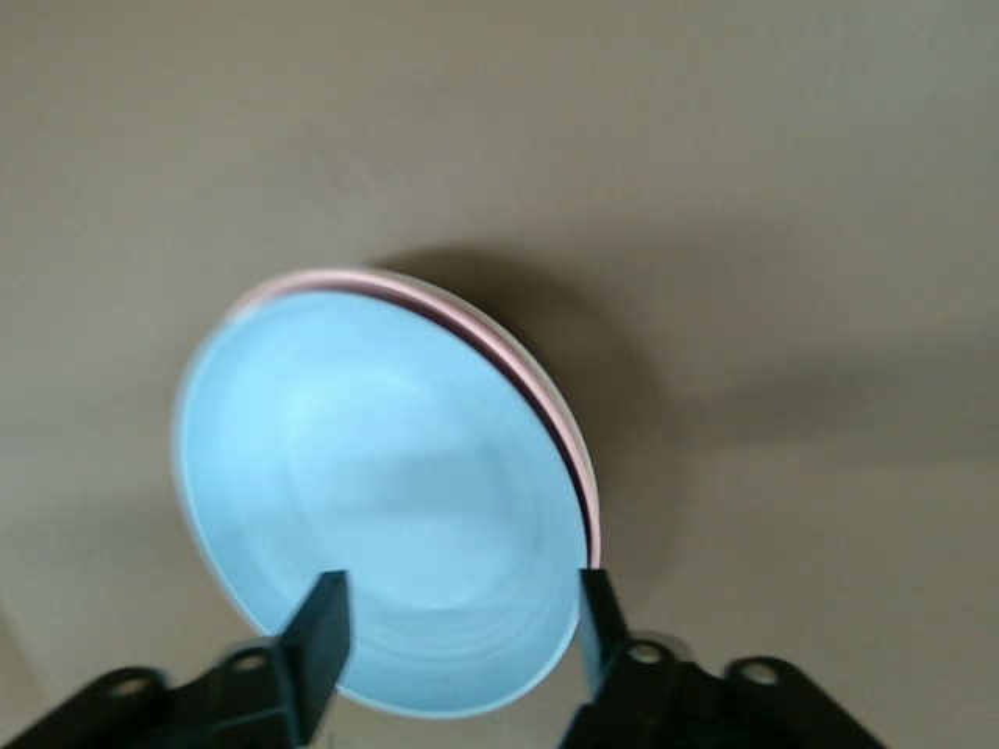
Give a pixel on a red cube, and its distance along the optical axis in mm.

Not visible

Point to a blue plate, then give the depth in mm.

(375, 500), 269 mm

